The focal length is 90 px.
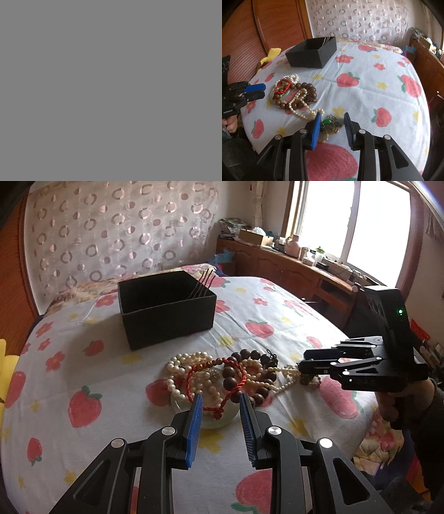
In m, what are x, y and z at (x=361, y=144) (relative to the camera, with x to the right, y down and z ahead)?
(0.026, 0.045, 0.065)

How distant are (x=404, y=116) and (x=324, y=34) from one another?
2.400 metres

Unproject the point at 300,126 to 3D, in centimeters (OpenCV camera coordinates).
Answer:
(-5.3, 5.5, 12.8)

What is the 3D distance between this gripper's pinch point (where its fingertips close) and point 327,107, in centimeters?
2.3

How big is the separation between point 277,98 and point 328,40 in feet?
0.815

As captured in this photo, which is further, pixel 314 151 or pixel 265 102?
pixel 265 102

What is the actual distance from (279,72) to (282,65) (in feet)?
0.166

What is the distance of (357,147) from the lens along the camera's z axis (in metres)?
0.065

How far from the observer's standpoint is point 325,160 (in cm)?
9.1

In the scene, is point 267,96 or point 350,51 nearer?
point 267,96

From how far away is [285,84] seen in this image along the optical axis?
16.5 centimetres

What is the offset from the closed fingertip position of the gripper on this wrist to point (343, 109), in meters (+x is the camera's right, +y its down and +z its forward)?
(0.017, -0.011, 0.011)

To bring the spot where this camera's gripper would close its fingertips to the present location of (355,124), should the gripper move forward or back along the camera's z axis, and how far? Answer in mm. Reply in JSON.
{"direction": "back", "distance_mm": 37}

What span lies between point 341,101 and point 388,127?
93 mm

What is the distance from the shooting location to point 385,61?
0.719 ft

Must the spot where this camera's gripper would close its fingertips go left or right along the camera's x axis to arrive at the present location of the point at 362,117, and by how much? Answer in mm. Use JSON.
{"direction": "right", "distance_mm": 47}

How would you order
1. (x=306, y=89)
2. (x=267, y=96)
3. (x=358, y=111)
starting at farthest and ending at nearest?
1. (x=267, y=96)
2. (x=306, y=89)
3. (x=358, y=111)

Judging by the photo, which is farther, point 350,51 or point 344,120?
point 350,51

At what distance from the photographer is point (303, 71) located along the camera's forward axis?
9.01 inches

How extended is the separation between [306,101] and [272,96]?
0.119m

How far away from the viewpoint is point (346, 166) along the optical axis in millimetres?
82

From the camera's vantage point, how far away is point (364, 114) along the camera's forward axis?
12.8 centimetres

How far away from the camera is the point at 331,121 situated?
12.1 centimetres

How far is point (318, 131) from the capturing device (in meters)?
0.098

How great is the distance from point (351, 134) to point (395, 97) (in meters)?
0.127

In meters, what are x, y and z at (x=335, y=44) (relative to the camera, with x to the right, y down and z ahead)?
(0.008, -0.167, 0.260)

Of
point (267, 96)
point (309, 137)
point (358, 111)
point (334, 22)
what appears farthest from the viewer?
point (334, 22)
